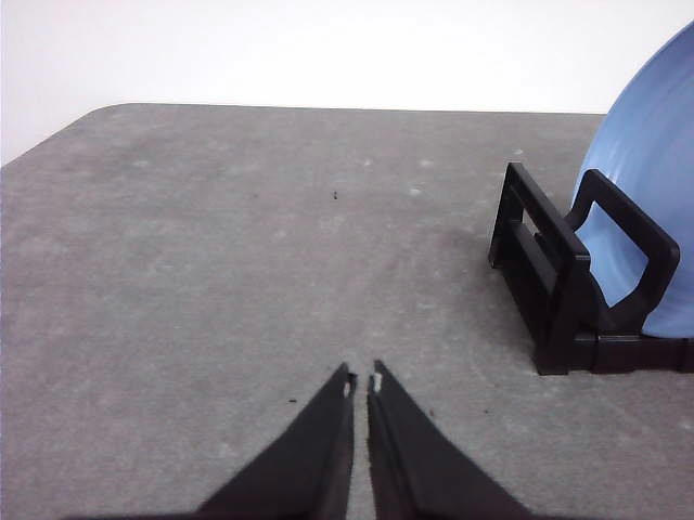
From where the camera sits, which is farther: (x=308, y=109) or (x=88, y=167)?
(x=308, y=109)

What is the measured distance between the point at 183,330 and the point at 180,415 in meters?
0.066

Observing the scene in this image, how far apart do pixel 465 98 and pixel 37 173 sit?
52.9cm

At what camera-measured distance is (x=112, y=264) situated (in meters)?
0.366

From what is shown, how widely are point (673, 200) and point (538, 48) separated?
415 millimetres

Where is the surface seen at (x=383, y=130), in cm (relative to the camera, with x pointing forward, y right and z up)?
(62.5, 2.8, 16.3)

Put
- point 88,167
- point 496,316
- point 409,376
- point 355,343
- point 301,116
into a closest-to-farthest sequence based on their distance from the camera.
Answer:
point 409,376 → point 355,343 → point 496,316 → point 88,167 → point 301,116

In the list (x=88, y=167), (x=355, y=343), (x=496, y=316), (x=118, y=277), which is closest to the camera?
(x=355, y=343)

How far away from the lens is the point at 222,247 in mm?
387

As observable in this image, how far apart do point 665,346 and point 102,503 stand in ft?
0.946

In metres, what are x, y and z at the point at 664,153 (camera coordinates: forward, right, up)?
(0.331, 0.203, 0.071)

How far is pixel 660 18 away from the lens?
623mm

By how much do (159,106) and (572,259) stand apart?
0.638 m

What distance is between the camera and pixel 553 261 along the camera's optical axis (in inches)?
11.43

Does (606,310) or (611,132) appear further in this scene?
(611,132)

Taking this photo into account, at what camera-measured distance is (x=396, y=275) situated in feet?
1.170

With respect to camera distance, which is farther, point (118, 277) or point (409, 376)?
point (118, 277)

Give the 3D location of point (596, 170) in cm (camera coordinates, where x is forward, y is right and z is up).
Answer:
(32.6, 15.5, 5.8)

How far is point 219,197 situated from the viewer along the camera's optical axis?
46.1 centimetres

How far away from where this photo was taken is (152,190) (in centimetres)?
47.3

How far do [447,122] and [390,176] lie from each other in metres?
0.194

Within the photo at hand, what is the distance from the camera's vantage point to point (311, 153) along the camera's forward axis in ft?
1.829

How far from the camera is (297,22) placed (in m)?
0.651
